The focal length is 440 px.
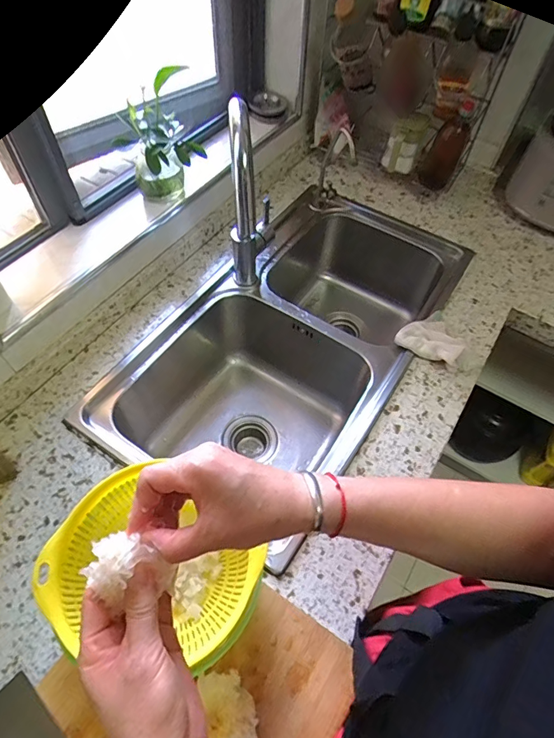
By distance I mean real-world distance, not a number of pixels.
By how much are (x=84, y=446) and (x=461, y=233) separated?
33.58 inches

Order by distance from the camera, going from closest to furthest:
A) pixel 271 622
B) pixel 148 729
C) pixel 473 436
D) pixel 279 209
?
pixel 148 729 → pixel 271 622 → pixel 279 209 → pixel 473 436

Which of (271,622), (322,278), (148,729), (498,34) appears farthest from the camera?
(322,278)

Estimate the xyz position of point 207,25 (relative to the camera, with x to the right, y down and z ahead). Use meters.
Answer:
(-0.141, -0.694, 0.888)

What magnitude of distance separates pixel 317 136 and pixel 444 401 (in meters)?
0.683

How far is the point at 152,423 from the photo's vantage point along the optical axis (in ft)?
2.748

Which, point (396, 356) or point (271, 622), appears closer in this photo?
point (271, 622)

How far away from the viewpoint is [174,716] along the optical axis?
270 millimetres

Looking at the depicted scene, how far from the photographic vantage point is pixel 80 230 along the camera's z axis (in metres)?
0.755

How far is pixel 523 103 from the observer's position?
35.59 inches

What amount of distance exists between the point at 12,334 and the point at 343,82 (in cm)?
81.8

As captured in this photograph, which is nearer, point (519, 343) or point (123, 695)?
point (123, 695)

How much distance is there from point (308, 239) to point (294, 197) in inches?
3.85

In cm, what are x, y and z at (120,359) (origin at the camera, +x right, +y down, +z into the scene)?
(-26.2, -1.5, 73.7)

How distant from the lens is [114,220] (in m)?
0.778

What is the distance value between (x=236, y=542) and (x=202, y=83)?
101.3cm

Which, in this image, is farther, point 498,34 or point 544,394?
point 544,394

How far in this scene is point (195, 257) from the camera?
0.878m

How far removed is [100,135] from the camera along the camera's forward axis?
720 millimetres

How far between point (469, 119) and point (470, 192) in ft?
0.720

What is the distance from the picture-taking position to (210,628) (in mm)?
478

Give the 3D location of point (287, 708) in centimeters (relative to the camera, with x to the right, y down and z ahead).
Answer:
(1.2, 36.6, 47.4)

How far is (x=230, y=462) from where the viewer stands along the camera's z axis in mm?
312
